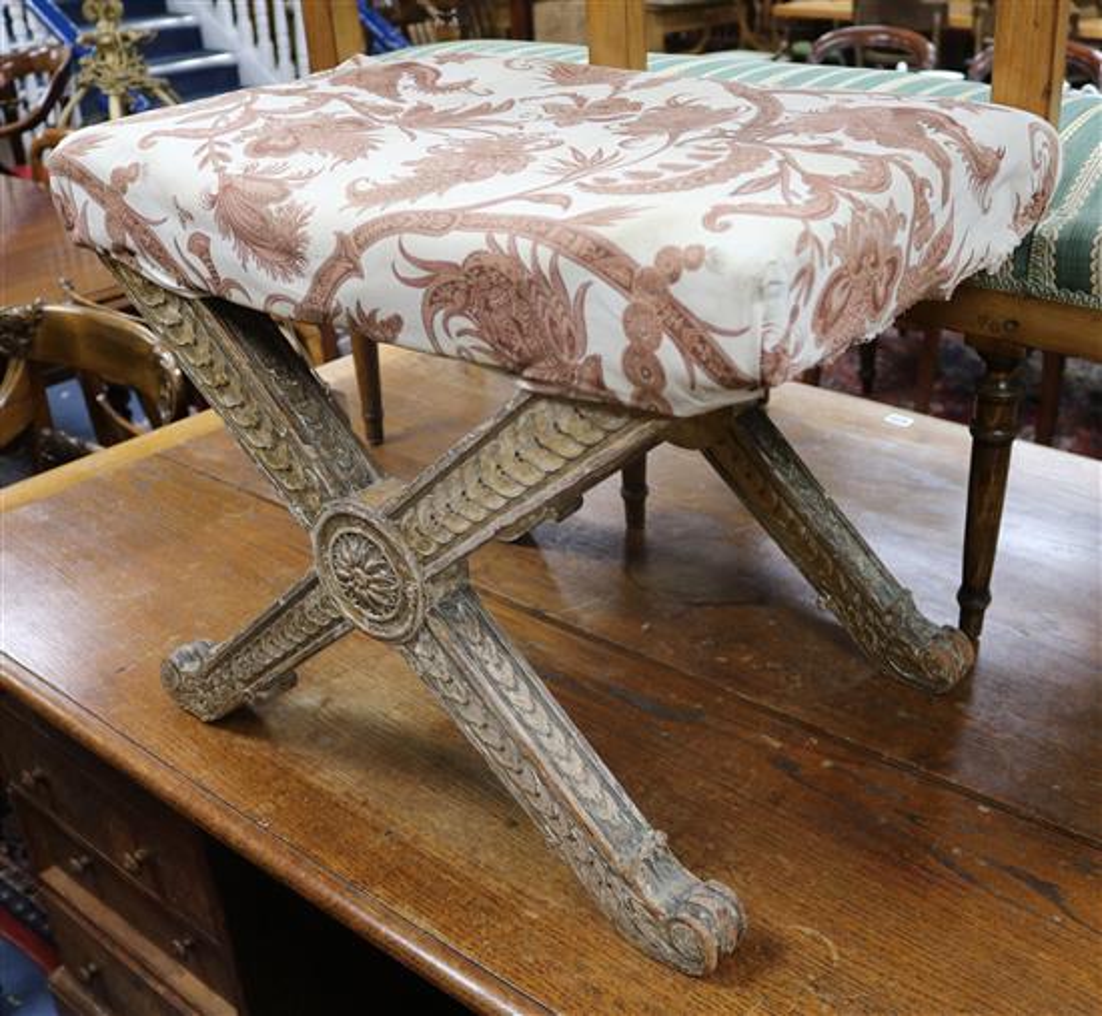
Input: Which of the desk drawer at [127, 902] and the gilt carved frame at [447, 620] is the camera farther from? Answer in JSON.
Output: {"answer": "desk drawer"}
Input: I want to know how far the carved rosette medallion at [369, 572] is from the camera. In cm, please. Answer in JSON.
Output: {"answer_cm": 151}
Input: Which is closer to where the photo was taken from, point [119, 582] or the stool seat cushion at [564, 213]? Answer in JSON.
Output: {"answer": "stool seat cushion at [564, 213]"}
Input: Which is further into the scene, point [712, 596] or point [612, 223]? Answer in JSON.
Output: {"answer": "point [712, 596]"}
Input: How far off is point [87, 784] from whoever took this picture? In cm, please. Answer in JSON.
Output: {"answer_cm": 190}
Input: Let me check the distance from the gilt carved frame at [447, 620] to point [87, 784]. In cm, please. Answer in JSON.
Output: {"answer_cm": 56}
